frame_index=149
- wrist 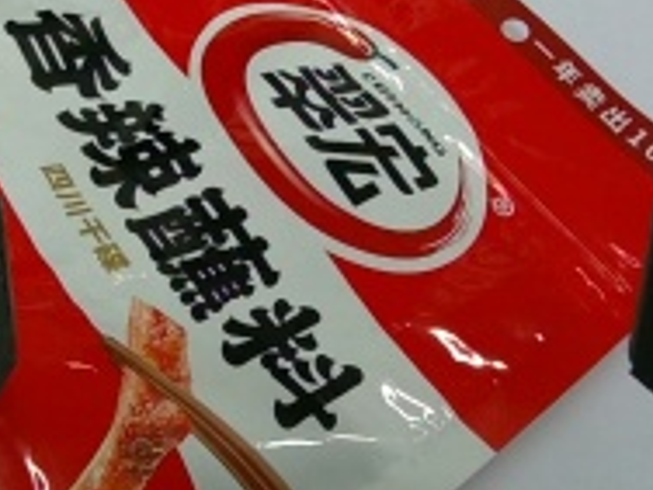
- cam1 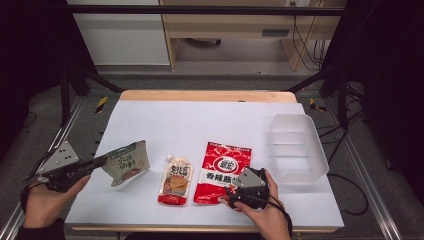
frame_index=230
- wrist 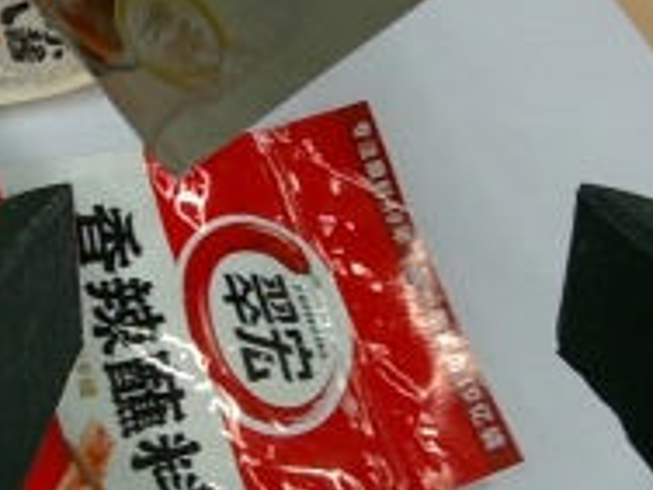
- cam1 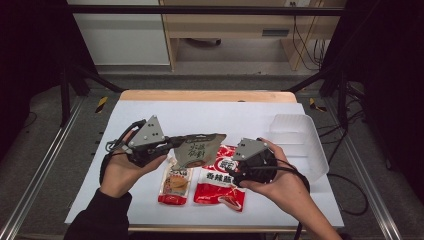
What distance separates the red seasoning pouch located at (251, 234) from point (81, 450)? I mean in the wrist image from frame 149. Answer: 6.2 cm
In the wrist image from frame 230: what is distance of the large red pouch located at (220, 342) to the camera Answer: 27.2 cm
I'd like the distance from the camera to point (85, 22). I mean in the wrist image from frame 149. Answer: 17.0 cm
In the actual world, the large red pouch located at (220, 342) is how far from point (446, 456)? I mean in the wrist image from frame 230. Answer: 9.2 cm
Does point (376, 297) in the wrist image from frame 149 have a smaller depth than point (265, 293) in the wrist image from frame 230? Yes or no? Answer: yes
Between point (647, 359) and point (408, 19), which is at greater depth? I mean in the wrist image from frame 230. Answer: point (408, 19)
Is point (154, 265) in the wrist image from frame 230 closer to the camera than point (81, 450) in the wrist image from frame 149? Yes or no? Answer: no
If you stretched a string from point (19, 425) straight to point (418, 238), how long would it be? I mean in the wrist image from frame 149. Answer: 9.7 cm
